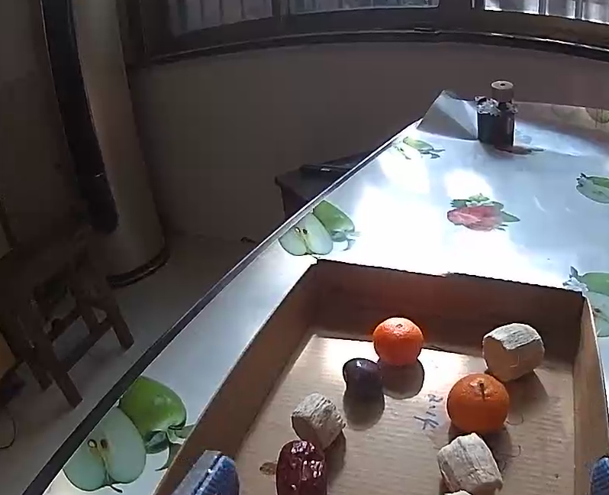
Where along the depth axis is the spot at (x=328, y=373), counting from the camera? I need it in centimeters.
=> Roughly 29.8cm.
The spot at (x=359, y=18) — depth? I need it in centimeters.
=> 147.5cm from the camera.
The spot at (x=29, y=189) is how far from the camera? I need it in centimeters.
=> The camera is 163.5cm from the spot at (x=29, y=189).
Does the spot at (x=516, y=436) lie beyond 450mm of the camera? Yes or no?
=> No
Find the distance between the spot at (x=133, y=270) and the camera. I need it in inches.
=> I'd estimate 76.0in.
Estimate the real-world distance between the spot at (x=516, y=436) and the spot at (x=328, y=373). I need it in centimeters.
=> About 12.6cm, straight-line.
